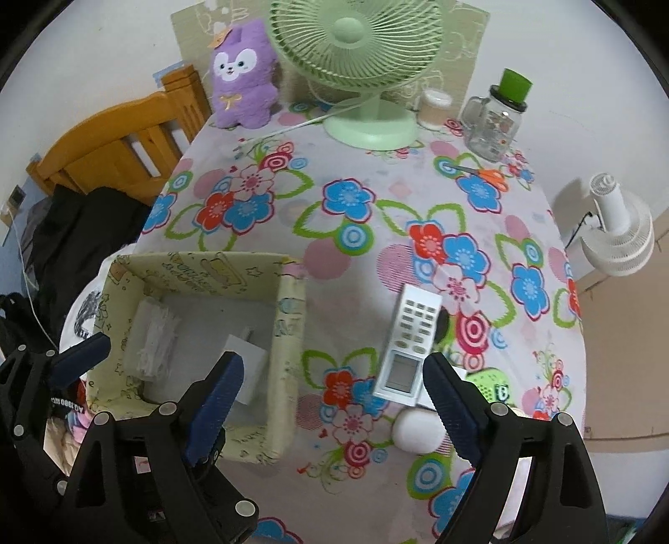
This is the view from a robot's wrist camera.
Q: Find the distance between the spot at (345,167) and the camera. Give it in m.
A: About 0.36 m.
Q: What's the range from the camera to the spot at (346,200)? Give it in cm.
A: About 34 cm.
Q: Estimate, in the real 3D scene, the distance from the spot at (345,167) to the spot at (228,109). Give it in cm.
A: About 26 cm.
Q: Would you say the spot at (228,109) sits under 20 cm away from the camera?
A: No.
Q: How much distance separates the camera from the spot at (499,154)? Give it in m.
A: About 0.35 m.
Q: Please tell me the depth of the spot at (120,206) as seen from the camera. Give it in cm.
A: About 62 cm.
